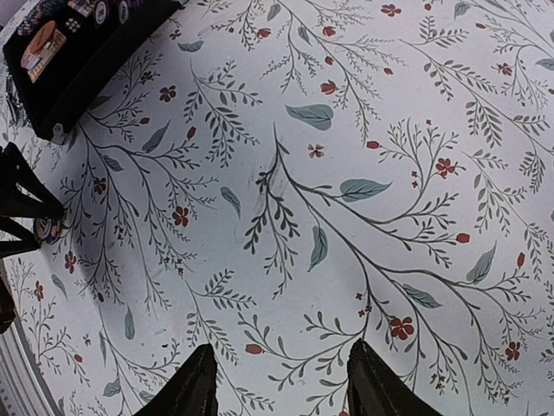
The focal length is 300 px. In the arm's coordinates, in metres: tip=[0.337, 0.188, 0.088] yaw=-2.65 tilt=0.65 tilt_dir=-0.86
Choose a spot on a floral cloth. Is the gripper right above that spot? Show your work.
Floral cloth: at (300, 178)
Where the gripper would land: (304, 315)
Error right in the image ≈ 0.000 m
Error up in the image ≈ 0.087 m
Image right, in the arm's axes = (cos(yaw), sin(yaw)) = (cos(-2.65), sin(-2.65)) = (-0.882, -0.472)
Image up, in the arm's axes = (-sin(yaw), cos(yaw)) = (0.472, -0.882)
Move = error right * image right + error up * image up = 0.000 * (-0.882, -0.472) + 0.087 * (0.472, -0.882) = (0.041, -0.077) m
New position = tip + move = (0.337, 0.188) + (0.041, -0.077) = (0.378, 0.111) m
Distance to move = sqrt(0.041^2 + (-0.077)^2) = 0.087 m
Lined up (within 0.02 m)? 0.087 >= 0.02, so no
